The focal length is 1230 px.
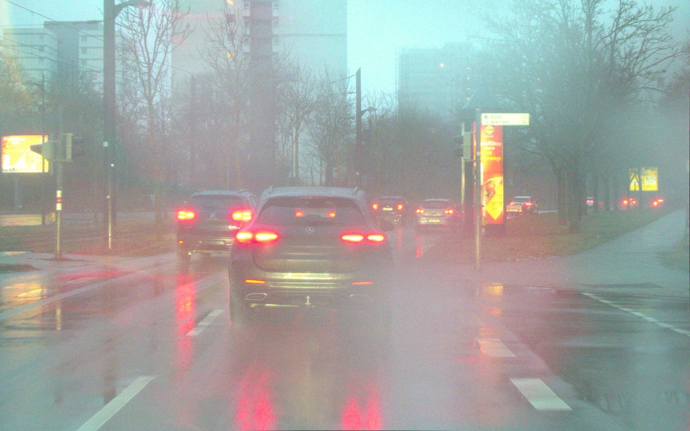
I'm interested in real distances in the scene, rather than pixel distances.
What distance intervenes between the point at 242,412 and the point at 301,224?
2040 mm

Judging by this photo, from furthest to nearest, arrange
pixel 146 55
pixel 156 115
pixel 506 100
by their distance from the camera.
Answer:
pixel 146 55
pixel 156 115
pixel 506 100

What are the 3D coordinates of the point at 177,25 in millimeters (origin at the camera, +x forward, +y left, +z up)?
(35208, 4720, 5274)

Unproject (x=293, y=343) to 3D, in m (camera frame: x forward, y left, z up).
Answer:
(12.98, 0.52, -1.39)

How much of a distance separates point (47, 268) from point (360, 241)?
13062mm

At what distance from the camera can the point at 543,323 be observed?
2591cm

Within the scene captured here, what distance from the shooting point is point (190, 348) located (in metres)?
12.9

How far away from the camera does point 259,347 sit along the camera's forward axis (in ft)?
42.5

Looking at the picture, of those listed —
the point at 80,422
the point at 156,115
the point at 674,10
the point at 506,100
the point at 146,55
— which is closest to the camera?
the point at 80,422

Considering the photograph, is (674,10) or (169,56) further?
(674,10)

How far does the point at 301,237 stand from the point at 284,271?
1.32 feet

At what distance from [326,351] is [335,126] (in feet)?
7.78

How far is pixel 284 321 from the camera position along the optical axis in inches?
512

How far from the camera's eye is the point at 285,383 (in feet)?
42.5

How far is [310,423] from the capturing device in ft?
42.5

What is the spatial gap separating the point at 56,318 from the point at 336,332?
1588 cm

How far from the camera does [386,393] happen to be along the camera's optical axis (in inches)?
508

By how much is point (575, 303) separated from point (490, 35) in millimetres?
5923

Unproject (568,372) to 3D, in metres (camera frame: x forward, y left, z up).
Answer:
(25.75, -4.71, -3.35)

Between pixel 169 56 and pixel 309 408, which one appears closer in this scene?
pixel 309 408

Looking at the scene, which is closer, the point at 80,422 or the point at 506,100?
the point at 80,422

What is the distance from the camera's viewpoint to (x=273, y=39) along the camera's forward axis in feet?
151

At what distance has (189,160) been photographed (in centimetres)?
1303
